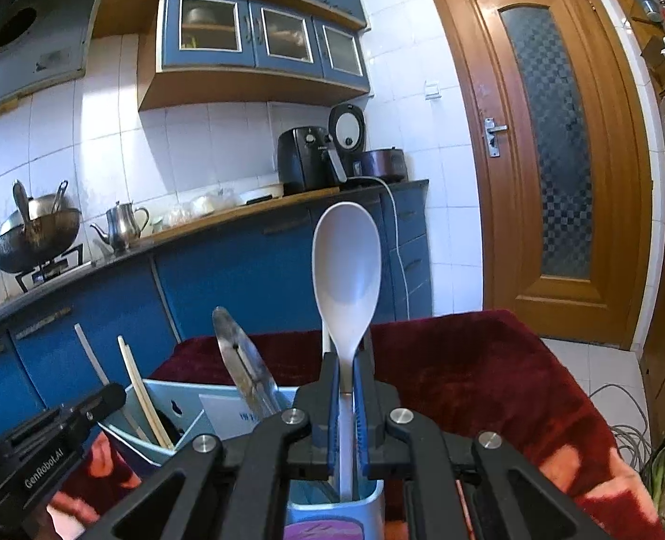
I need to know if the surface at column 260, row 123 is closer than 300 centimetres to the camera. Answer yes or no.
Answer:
Yes.
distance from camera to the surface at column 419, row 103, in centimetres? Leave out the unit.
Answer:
121.7
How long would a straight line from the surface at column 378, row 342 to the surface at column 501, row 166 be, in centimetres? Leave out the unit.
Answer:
109.7
